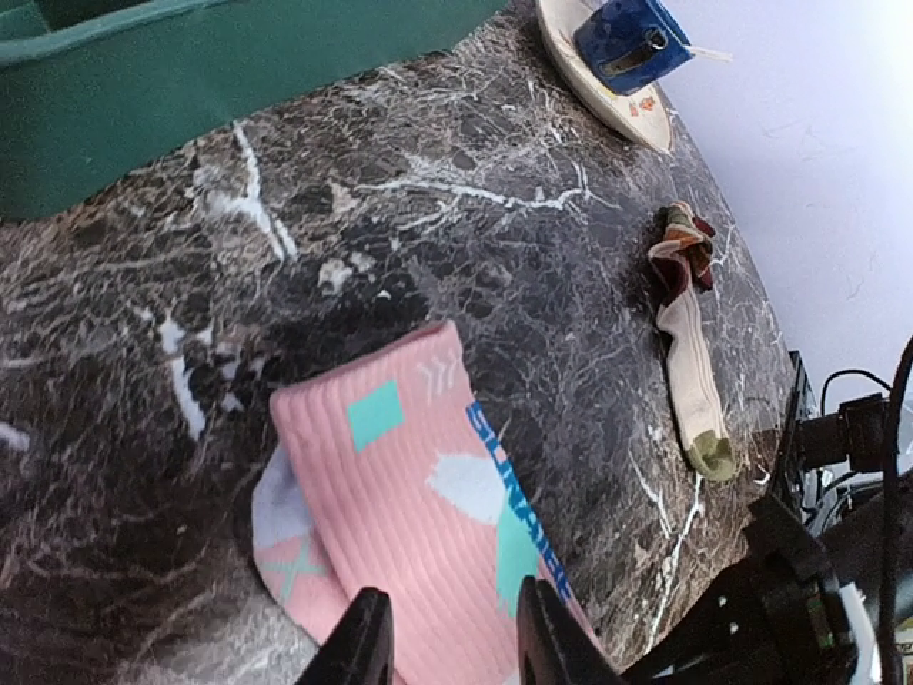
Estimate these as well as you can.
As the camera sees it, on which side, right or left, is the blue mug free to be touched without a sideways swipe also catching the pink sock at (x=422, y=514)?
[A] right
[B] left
[A] right

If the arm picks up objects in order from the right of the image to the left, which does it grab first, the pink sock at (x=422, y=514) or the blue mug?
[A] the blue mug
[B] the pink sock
[A] the blue mug

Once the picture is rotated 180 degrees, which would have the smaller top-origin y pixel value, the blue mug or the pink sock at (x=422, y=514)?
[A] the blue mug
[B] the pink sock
[B] the pink sock

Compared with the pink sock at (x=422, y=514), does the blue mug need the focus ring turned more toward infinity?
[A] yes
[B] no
[A] yes

